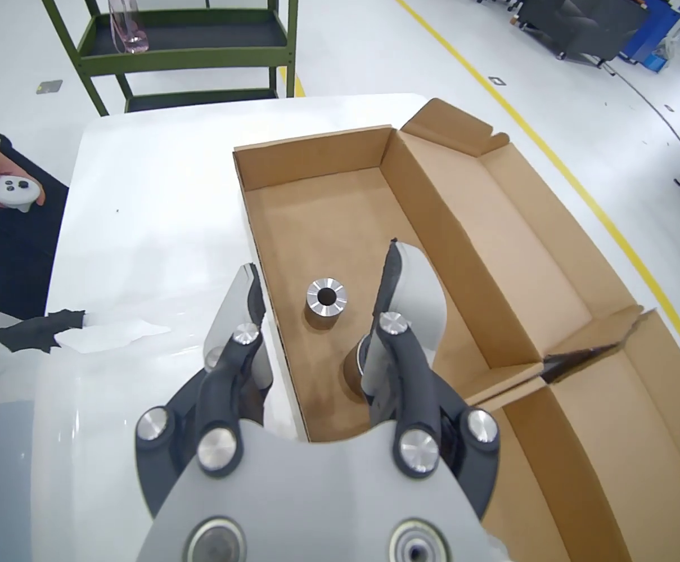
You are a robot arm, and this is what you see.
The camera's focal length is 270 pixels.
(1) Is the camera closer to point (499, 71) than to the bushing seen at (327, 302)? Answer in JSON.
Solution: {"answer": false}
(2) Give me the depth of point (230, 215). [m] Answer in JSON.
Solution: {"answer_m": 0.336}
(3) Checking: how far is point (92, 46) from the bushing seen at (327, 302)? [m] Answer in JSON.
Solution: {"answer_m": 1.121}
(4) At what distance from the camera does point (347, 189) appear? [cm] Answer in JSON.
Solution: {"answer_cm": 37.2}
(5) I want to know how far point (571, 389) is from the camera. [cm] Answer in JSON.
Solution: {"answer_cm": 23.8}
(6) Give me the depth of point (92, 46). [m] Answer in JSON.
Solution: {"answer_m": 0.676}
